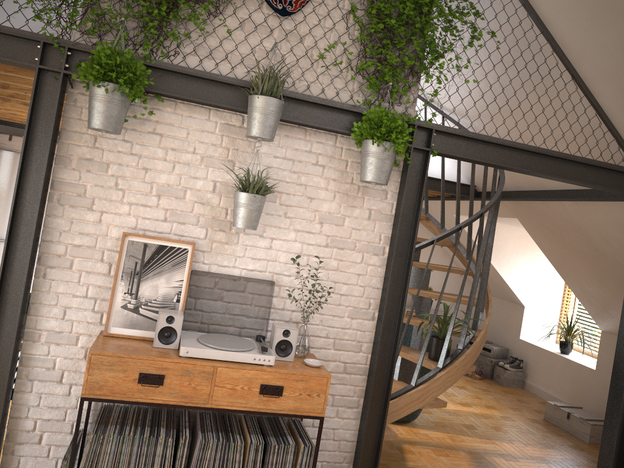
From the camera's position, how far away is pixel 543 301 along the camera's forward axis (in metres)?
7.80

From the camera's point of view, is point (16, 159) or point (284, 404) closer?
point (284, 404)

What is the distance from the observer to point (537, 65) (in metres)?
3.71

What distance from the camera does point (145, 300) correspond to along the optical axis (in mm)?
3069

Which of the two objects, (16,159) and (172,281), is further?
(16,159)

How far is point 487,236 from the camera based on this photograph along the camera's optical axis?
13.7 feet

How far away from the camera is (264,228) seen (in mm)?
3320

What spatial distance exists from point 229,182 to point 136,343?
106cm

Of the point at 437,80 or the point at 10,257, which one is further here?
the point at 437,80

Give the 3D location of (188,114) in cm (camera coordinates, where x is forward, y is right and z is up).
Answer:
(320, -73, 57)

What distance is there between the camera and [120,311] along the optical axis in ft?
9.93

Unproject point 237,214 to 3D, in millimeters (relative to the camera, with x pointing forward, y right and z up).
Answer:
(3057, -423, -21)

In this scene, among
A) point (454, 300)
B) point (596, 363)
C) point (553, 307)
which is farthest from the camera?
point (553, 307)

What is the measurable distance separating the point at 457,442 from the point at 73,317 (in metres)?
3.62

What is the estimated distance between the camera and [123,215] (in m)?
3.13

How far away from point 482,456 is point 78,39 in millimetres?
4506

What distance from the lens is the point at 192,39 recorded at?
10.5 ft

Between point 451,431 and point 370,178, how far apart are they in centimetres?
322

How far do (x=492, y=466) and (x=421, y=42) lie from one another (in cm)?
350

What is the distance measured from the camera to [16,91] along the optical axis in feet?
13.7

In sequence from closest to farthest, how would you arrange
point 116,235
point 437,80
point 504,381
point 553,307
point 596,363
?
1. point 116,235
2. point 437,80
3. point 596,363
4. point 504,381
5. point 553,307

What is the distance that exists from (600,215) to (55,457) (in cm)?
454

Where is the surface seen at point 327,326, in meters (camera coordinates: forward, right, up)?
(3.43, 0.10, -0.73)
